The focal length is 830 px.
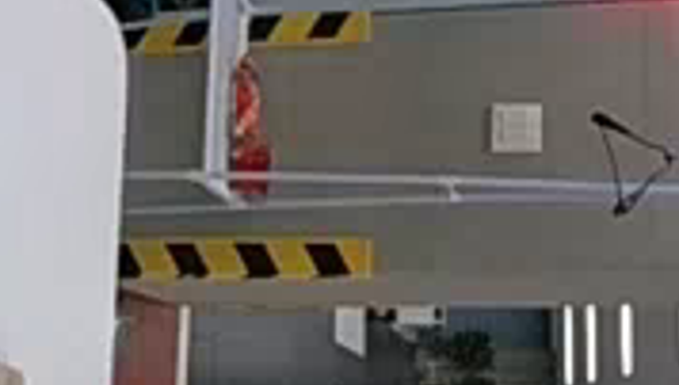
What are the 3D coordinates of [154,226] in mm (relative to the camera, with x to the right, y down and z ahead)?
(-491, 94, 2182)

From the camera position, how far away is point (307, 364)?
539.2 centimetres

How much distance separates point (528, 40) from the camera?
2161 millimetres

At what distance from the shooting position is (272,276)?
7.019 feet

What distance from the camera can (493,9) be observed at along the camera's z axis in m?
2.202

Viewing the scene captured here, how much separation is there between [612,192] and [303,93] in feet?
2.758

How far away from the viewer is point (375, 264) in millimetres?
2091

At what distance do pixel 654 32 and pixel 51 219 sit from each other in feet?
6.378

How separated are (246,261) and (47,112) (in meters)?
1.706

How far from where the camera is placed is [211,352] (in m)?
3.507

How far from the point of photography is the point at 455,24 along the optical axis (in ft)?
7.228

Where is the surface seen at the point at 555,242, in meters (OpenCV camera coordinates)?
(0.521, 0.124, 2.020)

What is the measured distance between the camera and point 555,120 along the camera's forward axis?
2095 millimetres

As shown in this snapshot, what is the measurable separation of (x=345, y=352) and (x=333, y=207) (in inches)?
195.91

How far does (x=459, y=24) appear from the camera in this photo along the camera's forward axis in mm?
2202

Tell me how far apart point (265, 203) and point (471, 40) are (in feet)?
2.227

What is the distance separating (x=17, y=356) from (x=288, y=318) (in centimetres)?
456.3

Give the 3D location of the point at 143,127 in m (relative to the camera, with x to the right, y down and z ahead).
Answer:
(-0.534, -0.172, 2.258)
